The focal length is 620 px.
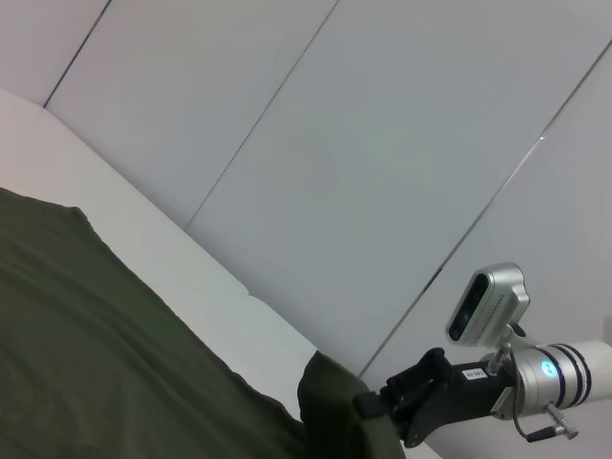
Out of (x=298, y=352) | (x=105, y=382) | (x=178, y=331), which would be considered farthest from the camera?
(x=298, y=352)

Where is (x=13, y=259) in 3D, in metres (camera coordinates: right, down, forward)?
(-0.255, 0.026, 0.543)

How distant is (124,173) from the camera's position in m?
1.10

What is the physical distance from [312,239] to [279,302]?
112 millimetres

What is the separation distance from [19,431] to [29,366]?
0.07 metres

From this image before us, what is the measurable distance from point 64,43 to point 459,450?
93.4 cm

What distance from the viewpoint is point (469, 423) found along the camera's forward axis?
0.85 m

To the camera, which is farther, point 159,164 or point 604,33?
point 159,164

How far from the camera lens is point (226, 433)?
0.49 metres

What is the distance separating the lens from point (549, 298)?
0.84 metres

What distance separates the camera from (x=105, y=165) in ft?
3.50

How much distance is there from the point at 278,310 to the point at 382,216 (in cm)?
22.0

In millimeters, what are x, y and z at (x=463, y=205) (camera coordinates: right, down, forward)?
(226, -35, 896)

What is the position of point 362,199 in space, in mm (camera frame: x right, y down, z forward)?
(86, -45, 948)

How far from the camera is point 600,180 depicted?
84.0 centimetres

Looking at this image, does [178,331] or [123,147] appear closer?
[178,331]

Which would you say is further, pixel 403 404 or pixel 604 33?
pixel 604 33

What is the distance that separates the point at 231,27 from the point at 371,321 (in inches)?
21.35

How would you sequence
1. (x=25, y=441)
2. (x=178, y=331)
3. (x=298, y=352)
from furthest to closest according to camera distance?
(x=298, y=352)
(x=178, y=331)
(x=25, y=441)

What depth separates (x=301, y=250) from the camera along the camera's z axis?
972 mm

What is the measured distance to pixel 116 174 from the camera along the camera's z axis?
107.0cm

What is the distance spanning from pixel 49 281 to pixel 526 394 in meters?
0.42

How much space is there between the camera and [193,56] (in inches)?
42.13
